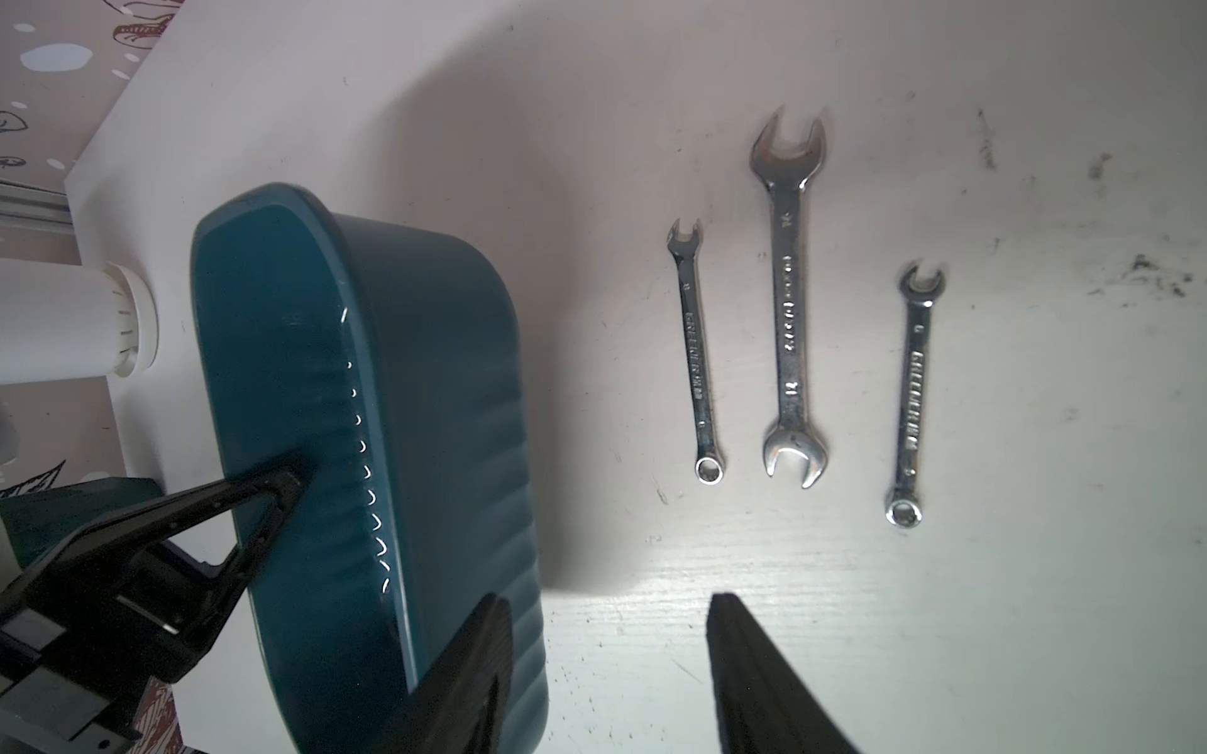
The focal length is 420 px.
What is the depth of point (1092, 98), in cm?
14.3
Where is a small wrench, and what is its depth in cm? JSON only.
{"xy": [903, 511], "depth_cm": 17.6}
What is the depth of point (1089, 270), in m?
0.147
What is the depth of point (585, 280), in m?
0.233
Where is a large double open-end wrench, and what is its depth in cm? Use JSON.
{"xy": [786, 171], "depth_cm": 18.3}
